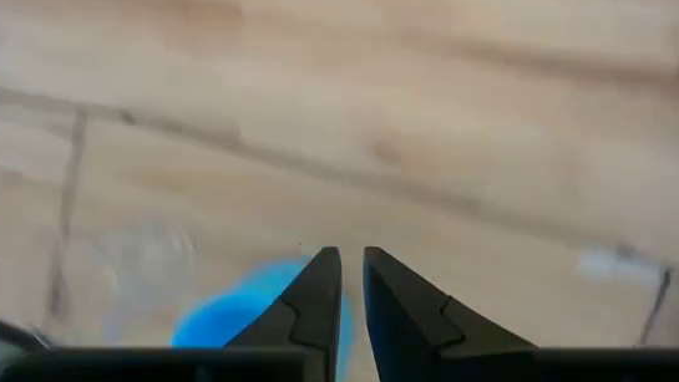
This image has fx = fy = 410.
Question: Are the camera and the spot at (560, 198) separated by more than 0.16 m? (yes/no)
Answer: yes

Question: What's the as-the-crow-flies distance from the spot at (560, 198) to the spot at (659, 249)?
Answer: ~0.071 m

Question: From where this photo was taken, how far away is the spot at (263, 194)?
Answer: ~0.275 m

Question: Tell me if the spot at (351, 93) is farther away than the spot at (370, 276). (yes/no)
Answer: yes

